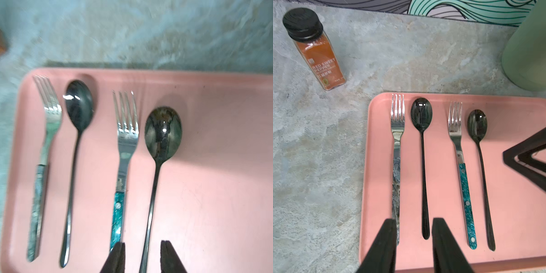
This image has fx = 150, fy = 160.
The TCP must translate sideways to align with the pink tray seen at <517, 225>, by 0.161 m right.
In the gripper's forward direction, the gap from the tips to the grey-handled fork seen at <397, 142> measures 0.166 m.
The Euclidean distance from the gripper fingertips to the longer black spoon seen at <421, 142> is 0.175 m.
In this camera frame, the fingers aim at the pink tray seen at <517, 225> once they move down.
